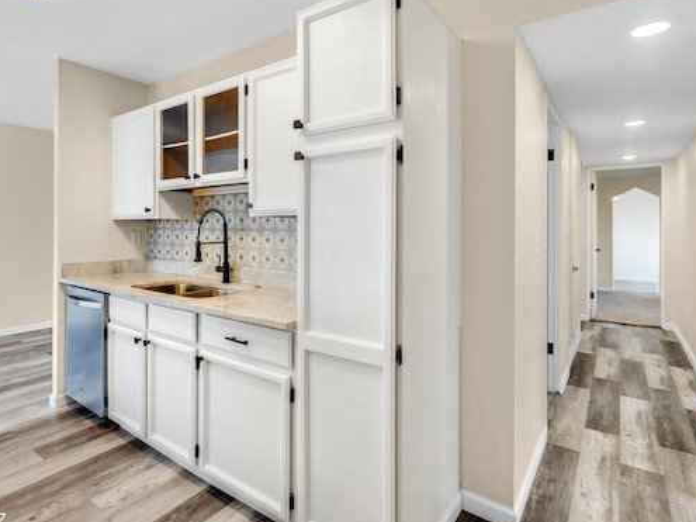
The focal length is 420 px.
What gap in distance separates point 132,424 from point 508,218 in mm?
2352

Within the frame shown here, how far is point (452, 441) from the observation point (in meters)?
1.89

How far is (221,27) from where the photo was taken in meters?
2.51

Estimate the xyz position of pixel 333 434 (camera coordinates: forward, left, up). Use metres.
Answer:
(1.59, 0.05, -0.64)

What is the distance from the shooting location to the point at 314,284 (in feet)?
5.29

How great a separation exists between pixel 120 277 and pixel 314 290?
217 centimetres

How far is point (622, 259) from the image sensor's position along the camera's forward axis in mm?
9823

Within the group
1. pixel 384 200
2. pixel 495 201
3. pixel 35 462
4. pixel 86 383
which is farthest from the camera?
pixel 86 383

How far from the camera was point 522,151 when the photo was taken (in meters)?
1.92

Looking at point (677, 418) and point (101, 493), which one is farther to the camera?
point (677, 418)

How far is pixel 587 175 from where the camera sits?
564 centimetres

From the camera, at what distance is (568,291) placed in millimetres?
3900

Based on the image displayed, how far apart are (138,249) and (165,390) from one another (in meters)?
1.67

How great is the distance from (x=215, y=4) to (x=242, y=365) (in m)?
1.93

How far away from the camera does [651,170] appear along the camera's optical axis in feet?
23.7

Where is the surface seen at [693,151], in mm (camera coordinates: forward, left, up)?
(3965, -3190, 1019)

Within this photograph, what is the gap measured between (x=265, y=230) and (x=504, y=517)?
6.62 feet

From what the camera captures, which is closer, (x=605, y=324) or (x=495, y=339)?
(x=495, y=339)

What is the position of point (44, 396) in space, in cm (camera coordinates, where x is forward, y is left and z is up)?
(313, 230, -102)

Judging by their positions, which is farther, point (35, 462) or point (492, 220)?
point (35, 462)

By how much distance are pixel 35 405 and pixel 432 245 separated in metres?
3.10

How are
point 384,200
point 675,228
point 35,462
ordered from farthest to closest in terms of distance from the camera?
point 675,228 > point 35,462 > point 384,200

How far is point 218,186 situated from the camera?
109 inches
